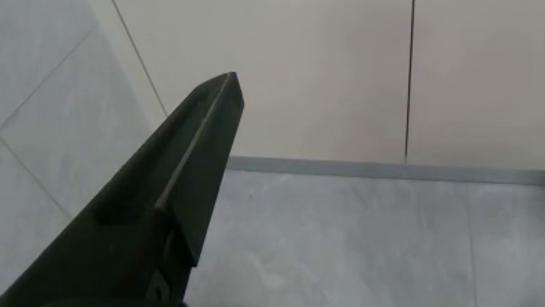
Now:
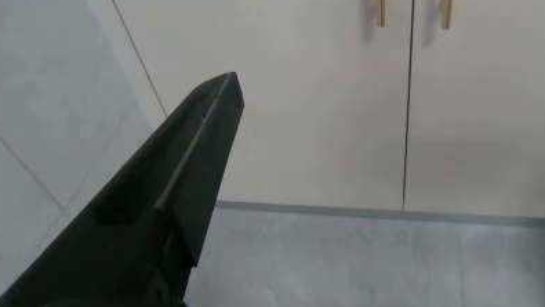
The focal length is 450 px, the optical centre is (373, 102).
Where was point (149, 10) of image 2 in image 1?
out of view
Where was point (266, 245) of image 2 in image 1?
[253, 207]
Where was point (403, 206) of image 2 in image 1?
[405, 160]
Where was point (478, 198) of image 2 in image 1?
[489, 148]
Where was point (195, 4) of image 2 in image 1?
out of view
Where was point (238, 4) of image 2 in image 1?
out of view
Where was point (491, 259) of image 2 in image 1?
[504, 221]
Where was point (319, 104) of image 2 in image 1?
[308, 26]
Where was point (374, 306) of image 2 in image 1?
[373, 271]
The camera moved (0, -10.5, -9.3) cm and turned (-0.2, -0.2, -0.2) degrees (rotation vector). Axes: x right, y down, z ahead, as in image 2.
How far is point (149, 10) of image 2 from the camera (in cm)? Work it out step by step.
Match in image 1: out of view, so can't triangulate
Depth by eye ~ 58.4 cm
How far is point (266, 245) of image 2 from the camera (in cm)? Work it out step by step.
Match in image 1: (253, 207)
Lens distortion: small
Corrected for the turn = (253, 207) rotated by (0.2, 0.2, 0.2) degrees = (254, 205)
Disparity in y = 205 - 245 = -40 px
Pixels from centre = 205 - 102 = 103 px
Depth = (focal length * move down - pixels from centre * move ahead) / disparity = (450 * (-10.5) - 103 * (-9.3)) / (-40) = (-4725 - (-957.9)) / (-40) = -3767.1 / (-40) = 94.2 cm
